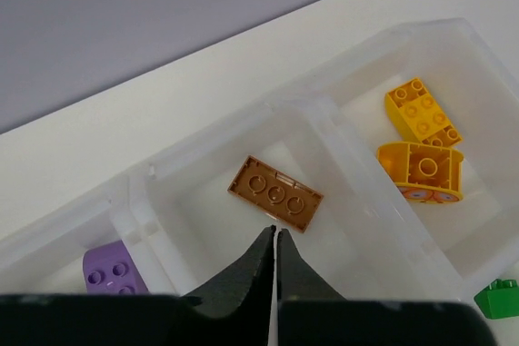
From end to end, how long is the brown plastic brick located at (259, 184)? roughly 2.5 in
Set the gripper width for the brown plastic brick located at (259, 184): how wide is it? roughly 1.2 in
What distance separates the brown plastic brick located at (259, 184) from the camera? roughly 10.5 in
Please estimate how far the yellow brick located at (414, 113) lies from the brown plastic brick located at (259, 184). roughly 5.2 in
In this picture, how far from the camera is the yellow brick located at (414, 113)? roughly 10.9 in
